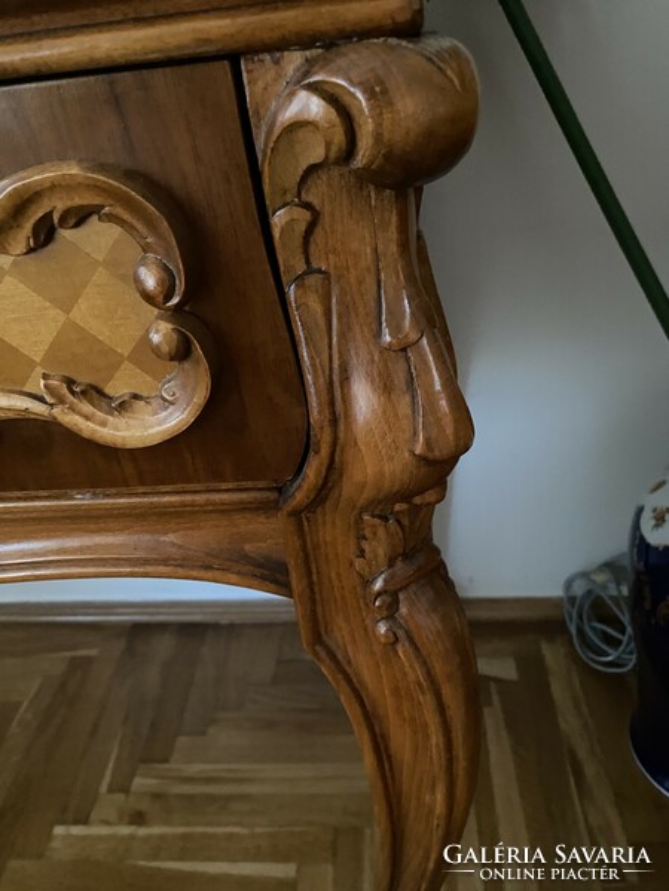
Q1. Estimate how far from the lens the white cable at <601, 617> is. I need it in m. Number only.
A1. 1.483

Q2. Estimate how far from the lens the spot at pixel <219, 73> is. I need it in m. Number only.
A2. 0.695

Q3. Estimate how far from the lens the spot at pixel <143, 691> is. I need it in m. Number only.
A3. 1.467

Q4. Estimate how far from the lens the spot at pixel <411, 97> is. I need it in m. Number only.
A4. 0.679

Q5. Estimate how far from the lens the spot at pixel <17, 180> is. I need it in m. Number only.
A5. 0.716

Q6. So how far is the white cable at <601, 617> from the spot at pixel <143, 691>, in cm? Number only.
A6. 54.5

